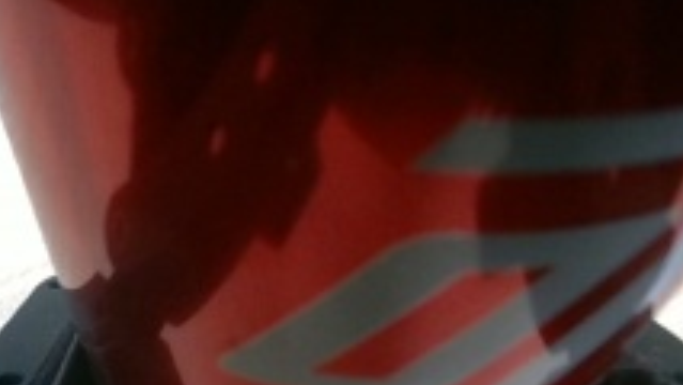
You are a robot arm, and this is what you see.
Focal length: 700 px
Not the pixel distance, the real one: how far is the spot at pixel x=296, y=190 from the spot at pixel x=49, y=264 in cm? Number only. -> 15.9
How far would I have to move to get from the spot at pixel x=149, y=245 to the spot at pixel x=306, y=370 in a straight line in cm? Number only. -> 1.6
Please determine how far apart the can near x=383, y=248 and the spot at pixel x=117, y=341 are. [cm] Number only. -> 2.9
